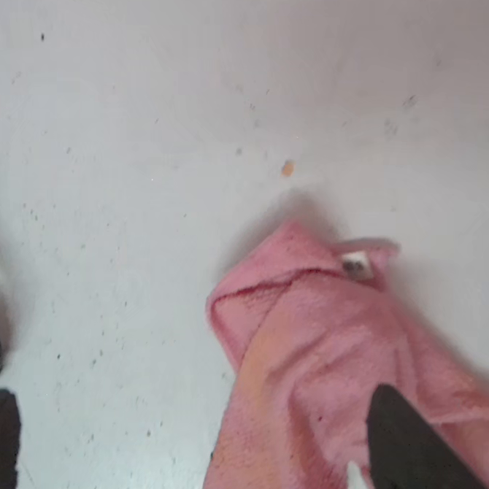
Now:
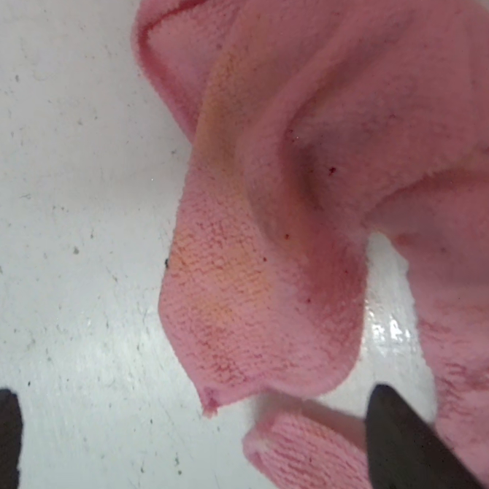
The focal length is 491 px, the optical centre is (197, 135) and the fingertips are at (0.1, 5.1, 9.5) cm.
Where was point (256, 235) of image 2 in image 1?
[274, 447]
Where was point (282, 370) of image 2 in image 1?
out of view
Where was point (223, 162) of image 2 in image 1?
[255, 396]
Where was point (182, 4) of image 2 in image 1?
[239, 291]
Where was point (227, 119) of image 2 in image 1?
[260, 369]
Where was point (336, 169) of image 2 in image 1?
[325, 417]
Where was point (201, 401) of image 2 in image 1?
out of view
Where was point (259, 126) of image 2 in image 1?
[278, 381]
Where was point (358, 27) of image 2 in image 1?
[342, 332]
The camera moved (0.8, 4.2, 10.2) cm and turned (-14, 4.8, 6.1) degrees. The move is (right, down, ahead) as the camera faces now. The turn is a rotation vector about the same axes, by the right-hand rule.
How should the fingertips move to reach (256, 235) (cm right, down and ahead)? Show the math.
In image 1: (274, 447)
Lens distortion: small, but non-square pixels can throw off triangulation
Estimated depth: about 13.7 cm
Right of the camera: about 1.7 cm
Down from the camera: about 2.6 cm
From the fingertips = (right, down, depth) - fingertips = (1.7, 2.6, 13.7) - (0.1, 5.1, 9.5) = (1.6, -2.5, 4.2) cm
Between the fingers? no
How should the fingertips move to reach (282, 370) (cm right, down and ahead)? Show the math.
In image 1: out of view, so can't triangulate
Estimated depth: about 14.9 cm
Right of the camera: about 2.6 cm
Down from the camera: about 6.7 cm
From the fingertips = (right, down, depth) - fingertips = (2.6, 6.7, 14.9) - (0.1, 5.1, 9.5) = (2.5, 1.6, 5.4) cm
Between the fingers? no
